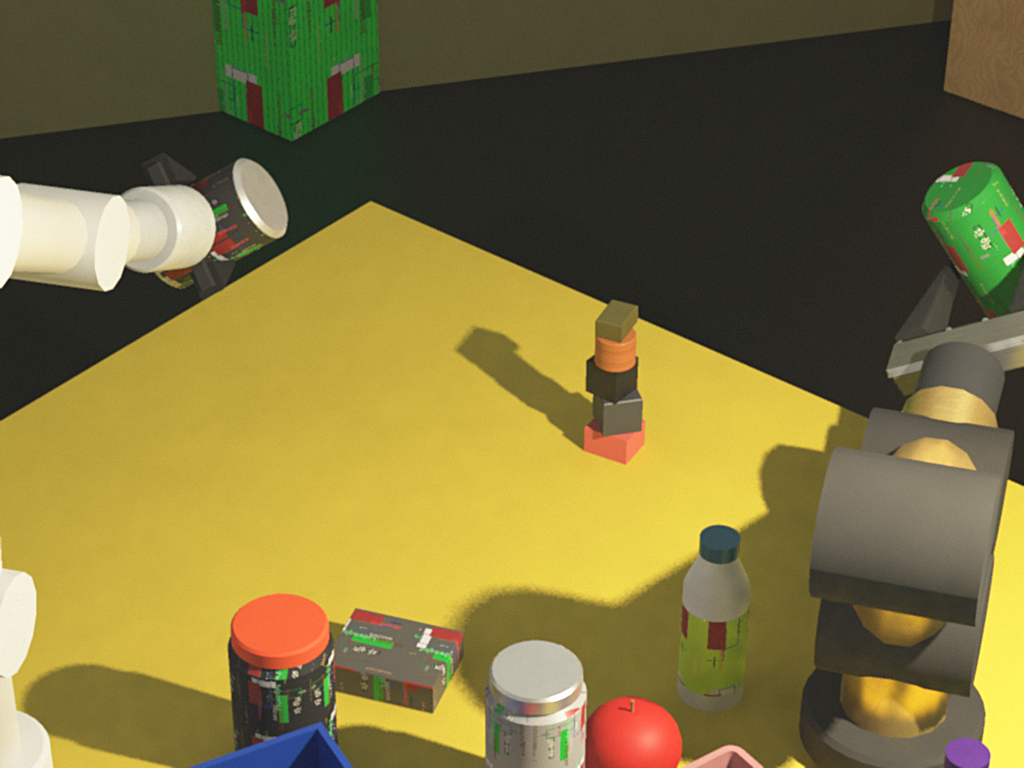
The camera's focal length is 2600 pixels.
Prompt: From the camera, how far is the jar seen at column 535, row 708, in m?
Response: 1.76 meters.

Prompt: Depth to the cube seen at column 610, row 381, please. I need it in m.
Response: 2.16 meters.

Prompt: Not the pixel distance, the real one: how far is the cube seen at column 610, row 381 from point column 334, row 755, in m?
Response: 0.50 meters.

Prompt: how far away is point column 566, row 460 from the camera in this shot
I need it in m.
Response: 2.20 meters.

